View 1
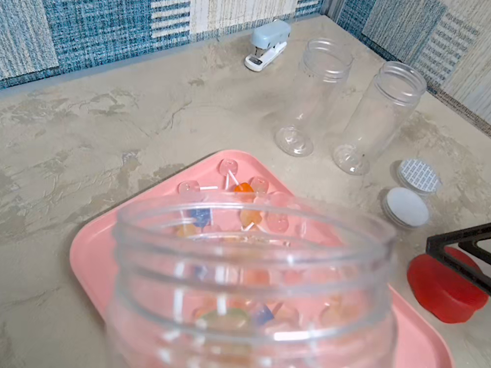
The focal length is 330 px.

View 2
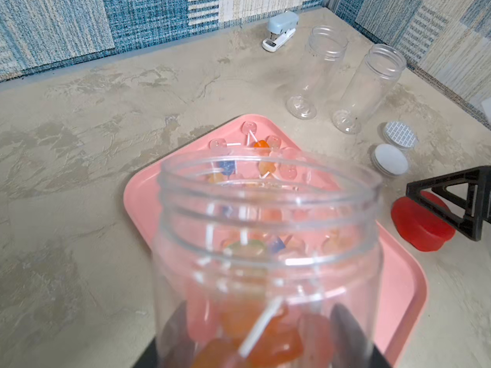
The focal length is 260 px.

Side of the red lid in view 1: right.
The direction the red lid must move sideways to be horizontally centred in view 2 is left.
